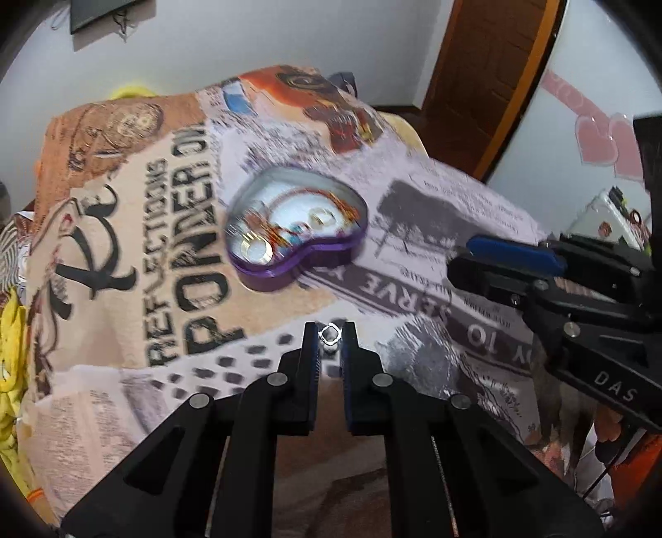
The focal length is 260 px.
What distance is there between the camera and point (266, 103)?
0.44 m

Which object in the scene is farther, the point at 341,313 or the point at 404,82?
the point at 404,82

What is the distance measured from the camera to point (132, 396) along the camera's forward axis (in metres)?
0.10

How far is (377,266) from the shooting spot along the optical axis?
18.4 centimetres

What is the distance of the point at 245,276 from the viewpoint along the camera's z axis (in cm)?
16.0

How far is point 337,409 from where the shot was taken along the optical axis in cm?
12.4

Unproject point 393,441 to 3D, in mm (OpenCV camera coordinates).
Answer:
(16, 45, 53)

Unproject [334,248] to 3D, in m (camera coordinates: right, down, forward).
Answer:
(0.002, -0.012, 0.169)

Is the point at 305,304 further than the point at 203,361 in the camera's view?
Yes

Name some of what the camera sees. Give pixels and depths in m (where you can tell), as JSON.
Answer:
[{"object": "wooden door", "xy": [488, 75], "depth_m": 1.101}, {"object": "printed bedspread", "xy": [166, 248], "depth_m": 0.170}, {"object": "purple heart-shaped tin", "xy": [290, 273], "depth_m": 0.167}, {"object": "small silver ring", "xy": [324, 336]}]

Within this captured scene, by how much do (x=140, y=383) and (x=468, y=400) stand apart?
16.5 centimetres

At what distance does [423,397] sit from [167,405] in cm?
13.1

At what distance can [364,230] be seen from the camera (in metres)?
0.17

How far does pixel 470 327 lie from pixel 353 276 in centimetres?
9.2

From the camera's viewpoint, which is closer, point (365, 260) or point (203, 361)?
point (203, 361)

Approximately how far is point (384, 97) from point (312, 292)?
2.01m

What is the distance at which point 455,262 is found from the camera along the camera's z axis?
11.4 centimetres

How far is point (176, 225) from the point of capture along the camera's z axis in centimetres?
18.4
